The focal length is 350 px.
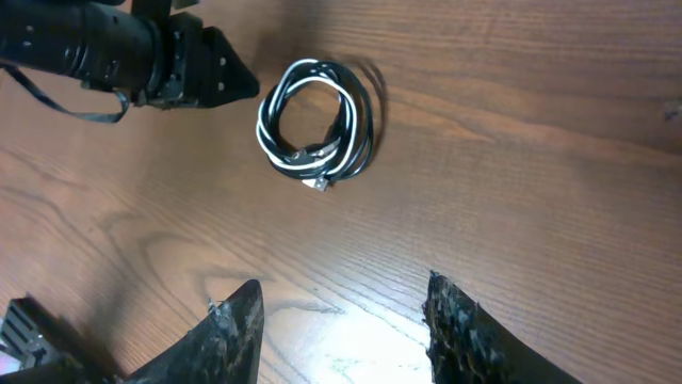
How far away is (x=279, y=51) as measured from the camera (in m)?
0.398

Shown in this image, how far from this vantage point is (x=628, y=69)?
24.9 centimetres

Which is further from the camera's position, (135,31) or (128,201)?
(128,201)

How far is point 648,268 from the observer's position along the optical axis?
22.7 cm

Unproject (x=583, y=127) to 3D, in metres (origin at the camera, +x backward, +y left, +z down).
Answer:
(-0.255, -0.183, -0.047)

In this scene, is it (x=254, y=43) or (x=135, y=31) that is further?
(x=254, y=43)

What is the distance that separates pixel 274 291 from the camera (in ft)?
1.158

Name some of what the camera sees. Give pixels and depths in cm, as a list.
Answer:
- coil (318,130): 35.8 cm

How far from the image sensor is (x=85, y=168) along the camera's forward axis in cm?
53.9

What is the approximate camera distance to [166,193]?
44.6 centimetres

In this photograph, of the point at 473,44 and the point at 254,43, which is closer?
the point at 473,44

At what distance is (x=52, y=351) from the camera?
18.06 inches

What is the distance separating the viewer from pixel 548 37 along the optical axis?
275mm

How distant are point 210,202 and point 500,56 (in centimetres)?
33.7

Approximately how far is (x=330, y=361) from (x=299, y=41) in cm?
33.3

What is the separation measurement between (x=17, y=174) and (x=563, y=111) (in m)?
0.853

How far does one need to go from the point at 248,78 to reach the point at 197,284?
23.9cm

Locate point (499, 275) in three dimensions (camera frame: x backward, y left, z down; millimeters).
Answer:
(-265, -124, 66)
